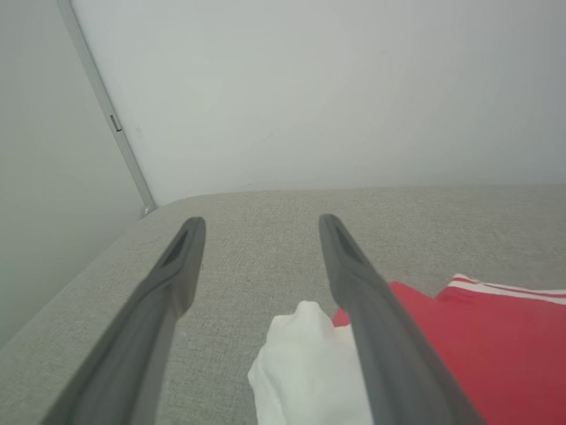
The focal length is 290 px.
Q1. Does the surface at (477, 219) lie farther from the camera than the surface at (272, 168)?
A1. no

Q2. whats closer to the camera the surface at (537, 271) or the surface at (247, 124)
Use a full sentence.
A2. In this photo, of the surface at (537, 271) and the surface at (247, 124), the one closer to the camera is the surface at (537, 271).

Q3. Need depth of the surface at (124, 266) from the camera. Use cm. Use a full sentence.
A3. The camera sees the surface at (124, 266) at a depth of 33.3 cm.

